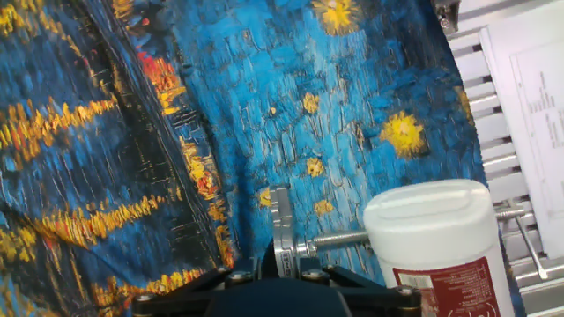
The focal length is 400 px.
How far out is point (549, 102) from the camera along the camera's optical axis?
0.468m

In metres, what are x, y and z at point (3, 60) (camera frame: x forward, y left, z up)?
(0.492, 0.348, 0.117)

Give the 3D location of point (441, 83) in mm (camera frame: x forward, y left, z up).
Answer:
(468, -183, 84)

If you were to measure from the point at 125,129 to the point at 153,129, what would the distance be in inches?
1.40

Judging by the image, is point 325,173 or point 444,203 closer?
point 444,203

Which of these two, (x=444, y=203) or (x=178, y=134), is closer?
(x=444, y=203)

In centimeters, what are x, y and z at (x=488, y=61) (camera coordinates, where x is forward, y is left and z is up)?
(46.7, -23.8, 10.9)

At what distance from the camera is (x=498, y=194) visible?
19.26 inches

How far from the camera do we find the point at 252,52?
47.5cm

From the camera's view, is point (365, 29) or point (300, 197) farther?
point (300, 197)

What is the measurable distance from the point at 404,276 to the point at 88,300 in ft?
1.343

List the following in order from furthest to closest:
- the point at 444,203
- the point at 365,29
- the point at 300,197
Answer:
1. the point at 300,197
2. the point at 365,29
3. the point at 444,203

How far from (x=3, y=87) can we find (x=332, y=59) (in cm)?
40.7

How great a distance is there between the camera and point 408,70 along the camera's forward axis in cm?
46.9

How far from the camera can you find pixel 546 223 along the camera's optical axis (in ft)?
1.606

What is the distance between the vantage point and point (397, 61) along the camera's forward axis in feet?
1.535

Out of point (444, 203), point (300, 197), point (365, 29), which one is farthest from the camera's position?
point (300, 197)

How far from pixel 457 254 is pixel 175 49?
37.8 centimetres

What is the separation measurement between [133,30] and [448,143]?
400mm

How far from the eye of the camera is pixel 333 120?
0.482 m

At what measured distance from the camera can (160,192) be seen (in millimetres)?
504

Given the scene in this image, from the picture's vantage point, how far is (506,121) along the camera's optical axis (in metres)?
0.475

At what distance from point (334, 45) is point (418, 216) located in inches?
8.62
